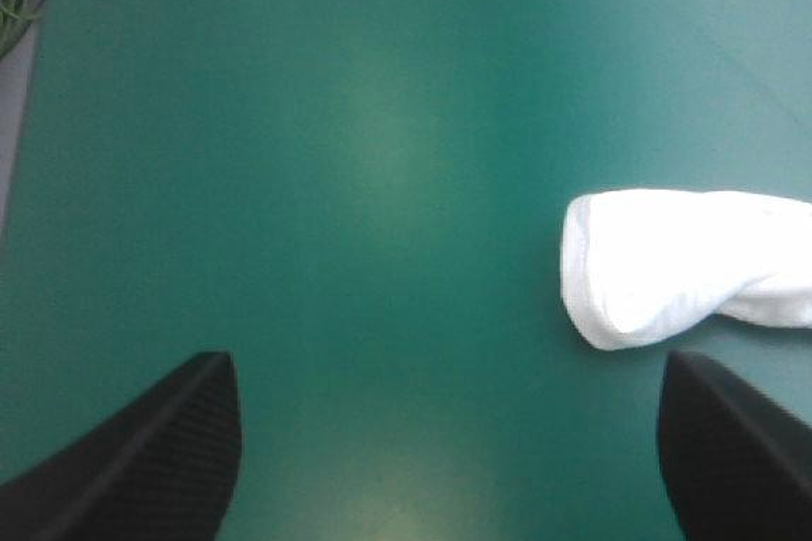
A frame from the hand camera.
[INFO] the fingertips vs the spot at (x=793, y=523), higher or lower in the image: higher
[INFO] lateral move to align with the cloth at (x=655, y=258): 69 mm to the right
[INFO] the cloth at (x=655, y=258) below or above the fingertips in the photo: above
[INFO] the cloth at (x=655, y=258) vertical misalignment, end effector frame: 25 mm down
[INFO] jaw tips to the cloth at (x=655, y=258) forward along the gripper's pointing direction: 113 mm
